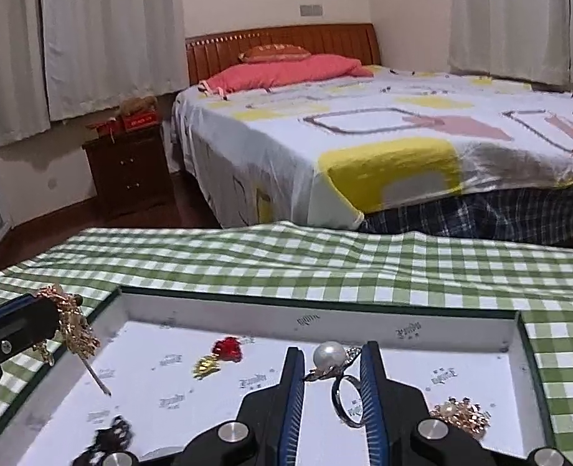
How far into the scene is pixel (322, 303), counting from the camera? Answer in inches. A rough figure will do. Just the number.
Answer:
11
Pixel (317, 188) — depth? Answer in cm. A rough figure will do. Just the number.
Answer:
48
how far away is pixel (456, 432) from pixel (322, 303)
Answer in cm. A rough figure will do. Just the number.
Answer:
20
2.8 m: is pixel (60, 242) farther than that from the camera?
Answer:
No.
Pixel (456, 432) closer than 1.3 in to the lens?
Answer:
No.
